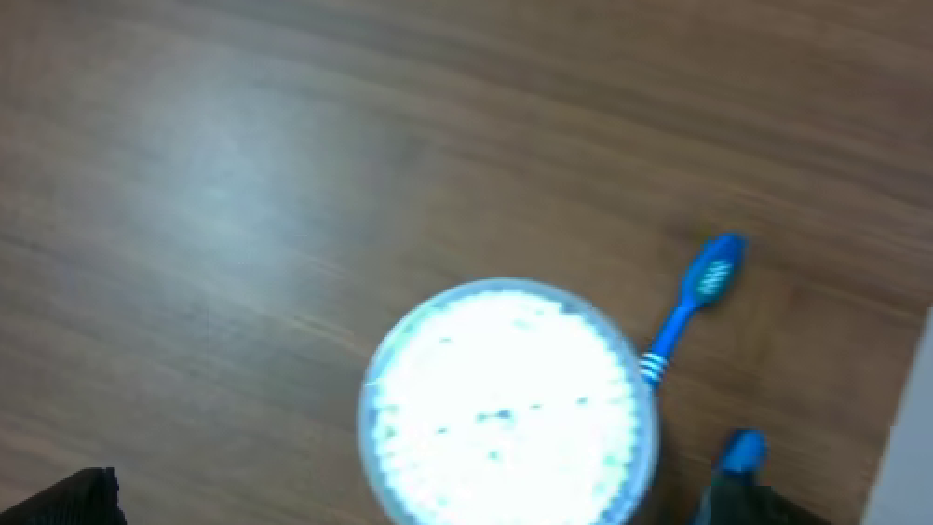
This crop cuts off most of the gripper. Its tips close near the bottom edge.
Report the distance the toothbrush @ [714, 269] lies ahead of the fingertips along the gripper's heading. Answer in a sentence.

I'd say 5.5 inches.

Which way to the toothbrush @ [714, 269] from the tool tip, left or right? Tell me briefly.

Should be right.

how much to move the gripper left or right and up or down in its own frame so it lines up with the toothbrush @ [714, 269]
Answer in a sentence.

You'd move 4.6 inches to the right and 0.9 inches down.

